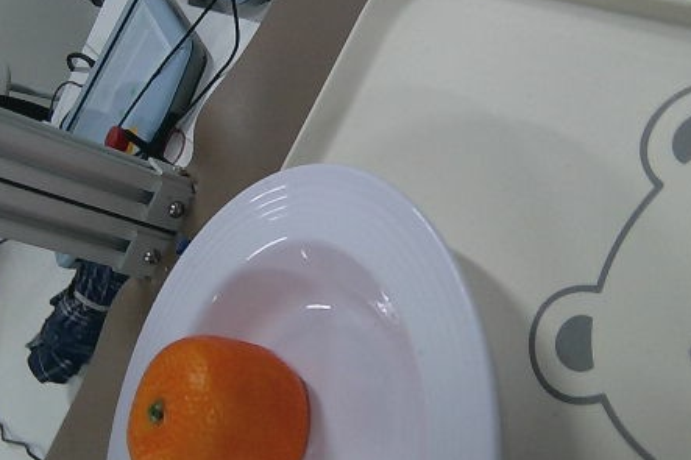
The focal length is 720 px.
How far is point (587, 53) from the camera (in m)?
0.247
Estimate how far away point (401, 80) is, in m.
0.319
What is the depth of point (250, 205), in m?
0.316
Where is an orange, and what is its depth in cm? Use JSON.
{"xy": [220, 407], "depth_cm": 27.2}
